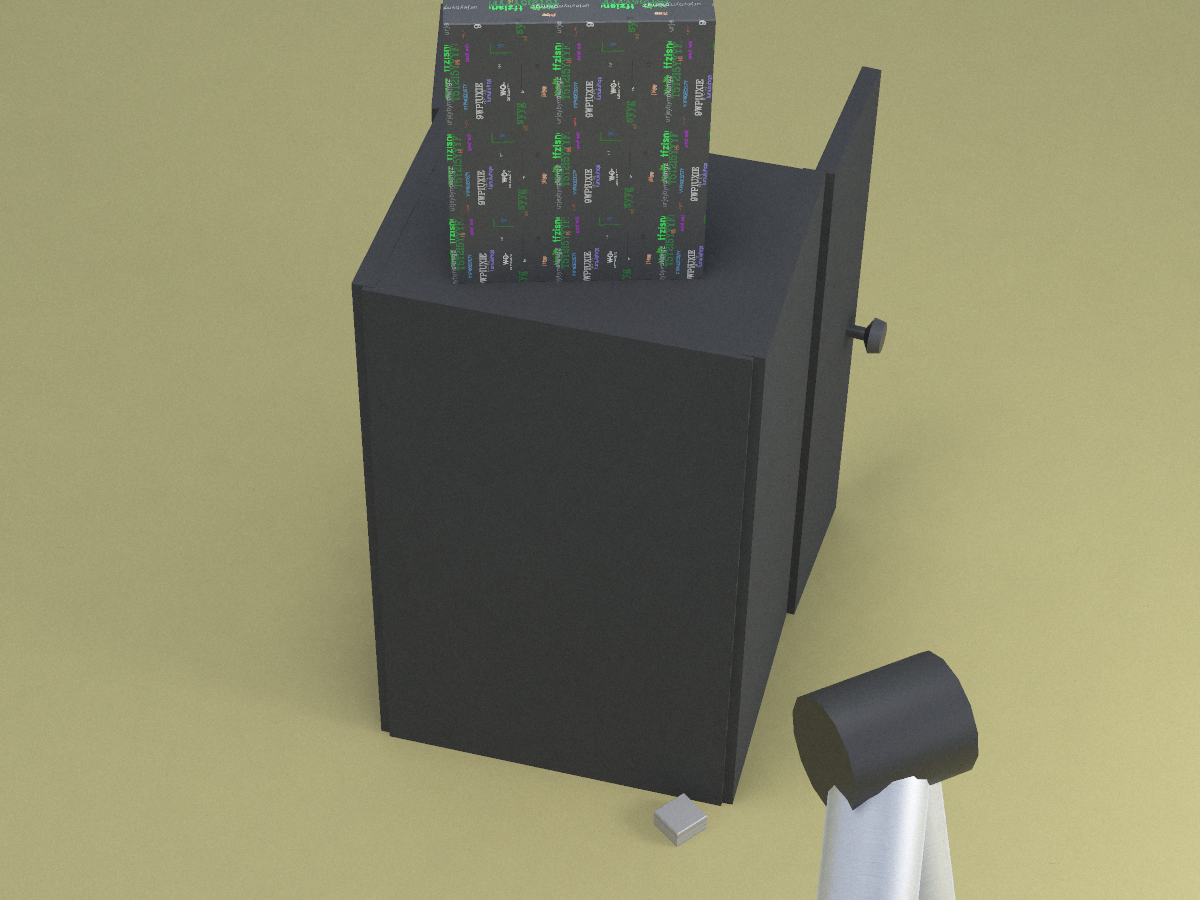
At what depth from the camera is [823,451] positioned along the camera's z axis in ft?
6.761

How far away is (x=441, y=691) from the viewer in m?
1.973

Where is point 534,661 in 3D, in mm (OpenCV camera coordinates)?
(-47, 151, 1923)

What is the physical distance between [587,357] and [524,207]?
10.4cm

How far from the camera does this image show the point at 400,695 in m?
1.988

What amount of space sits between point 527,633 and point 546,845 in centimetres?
16.5

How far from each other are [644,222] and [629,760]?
463mm

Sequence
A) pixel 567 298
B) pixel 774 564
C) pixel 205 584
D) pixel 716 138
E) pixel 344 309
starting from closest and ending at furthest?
pixel 567 298 → pixel 774 564 → pixel 205 584 → pixel 344 309 → pixel 716 138

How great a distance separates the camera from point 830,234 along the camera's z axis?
72.90 inches

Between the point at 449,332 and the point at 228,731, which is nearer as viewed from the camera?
the point at 449,332

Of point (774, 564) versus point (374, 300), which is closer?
point (374, 300)

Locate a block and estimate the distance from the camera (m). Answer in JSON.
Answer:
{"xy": [680, 820], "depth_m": 1.951}

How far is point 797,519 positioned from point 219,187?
739 mm

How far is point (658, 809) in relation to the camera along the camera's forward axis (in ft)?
6.424

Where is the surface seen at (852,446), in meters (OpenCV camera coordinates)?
(0.212, -0.003, 2.258)

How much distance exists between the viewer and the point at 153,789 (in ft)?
6.513

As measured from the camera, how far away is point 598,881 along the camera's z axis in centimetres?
193.0

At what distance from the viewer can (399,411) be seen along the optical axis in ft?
5.856
